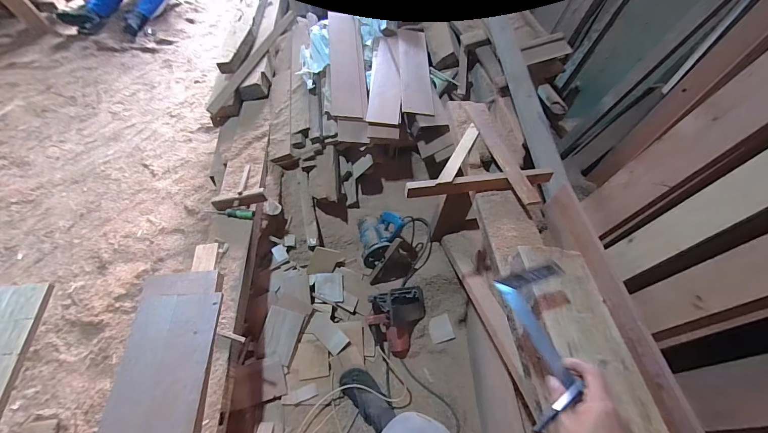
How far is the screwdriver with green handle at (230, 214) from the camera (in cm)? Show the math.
Edge pixels: (205, 212), (254, 216)
True size: about 18.0 cm
Apparent size = sqrt((254 - 205)^2 + (216 - 212)^2) = 49 px
Focal length: about 330 px
Depth = focal length * true size / apparent size = 330 * 18.0 / 49 = 121.2 cm
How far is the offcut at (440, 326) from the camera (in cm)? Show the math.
Edge pixels: (436, 316), (444, 342)
True size: about 11.7 cm
Apparent size = sqrt((444 - 436)^2 + (342 - 316)^2) = 27 px
Depth = focal length * true size / apparent size = 330 * 11.7 / 27 = 143.0 cm
